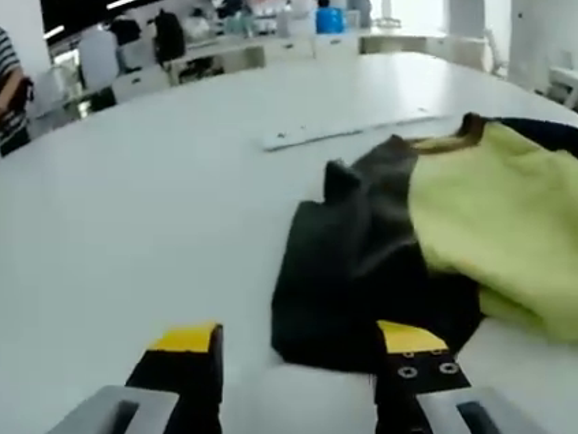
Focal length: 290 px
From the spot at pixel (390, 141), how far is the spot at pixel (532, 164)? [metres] About 0.163 metres apart.
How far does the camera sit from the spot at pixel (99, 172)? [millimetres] Roughly 358 millimetres from the viewpoint.
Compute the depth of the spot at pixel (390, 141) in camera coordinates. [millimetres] That's 299 millimetres.
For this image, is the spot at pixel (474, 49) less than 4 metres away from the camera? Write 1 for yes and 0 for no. 1
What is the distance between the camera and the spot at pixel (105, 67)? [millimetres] Maybe 1584 millimetres.
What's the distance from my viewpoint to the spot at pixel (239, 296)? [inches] 7.1 inches, roughly.
